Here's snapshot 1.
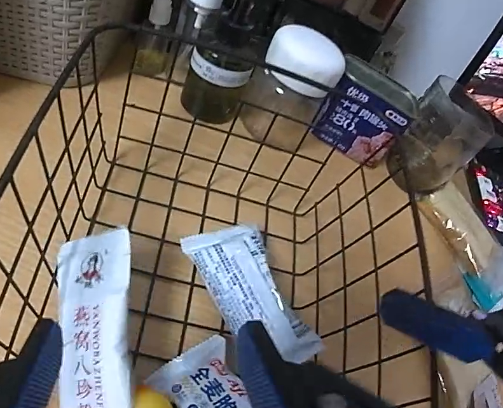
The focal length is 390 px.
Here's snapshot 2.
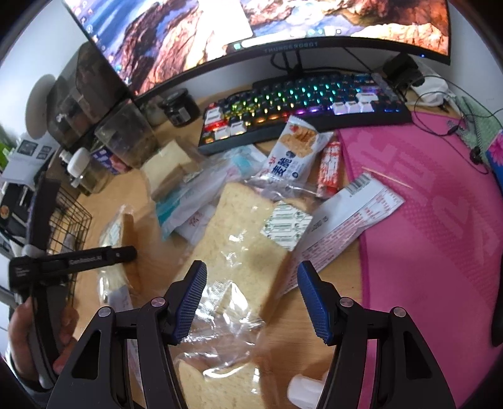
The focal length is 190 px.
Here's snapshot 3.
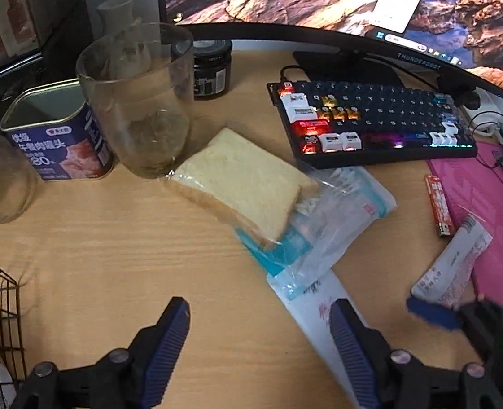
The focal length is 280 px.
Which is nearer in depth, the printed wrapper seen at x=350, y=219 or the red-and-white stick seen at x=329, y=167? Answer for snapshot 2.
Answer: printed wrapper
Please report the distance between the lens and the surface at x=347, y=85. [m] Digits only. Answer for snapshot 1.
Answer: 0.340
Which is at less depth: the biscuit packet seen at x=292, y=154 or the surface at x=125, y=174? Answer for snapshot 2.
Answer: biscuit packet seen at x=292, y=154
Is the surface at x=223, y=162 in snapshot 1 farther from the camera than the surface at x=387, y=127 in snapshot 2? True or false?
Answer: True
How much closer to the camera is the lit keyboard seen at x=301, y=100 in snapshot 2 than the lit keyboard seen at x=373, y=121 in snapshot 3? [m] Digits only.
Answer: 0.036
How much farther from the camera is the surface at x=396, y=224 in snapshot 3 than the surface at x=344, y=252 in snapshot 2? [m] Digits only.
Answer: 0.098
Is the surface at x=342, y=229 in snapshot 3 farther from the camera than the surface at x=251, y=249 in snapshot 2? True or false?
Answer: True
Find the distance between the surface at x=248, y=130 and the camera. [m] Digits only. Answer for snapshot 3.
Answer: 0.280
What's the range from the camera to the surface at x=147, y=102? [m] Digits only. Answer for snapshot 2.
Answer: 0.364
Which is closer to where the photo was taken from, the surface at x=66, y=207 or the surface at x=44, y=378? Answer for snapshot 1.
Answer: surface at x=44, y=378
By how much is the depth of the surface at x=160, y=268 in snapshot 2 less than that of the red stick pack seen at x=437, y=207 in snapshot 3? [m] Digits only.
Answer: 0.052
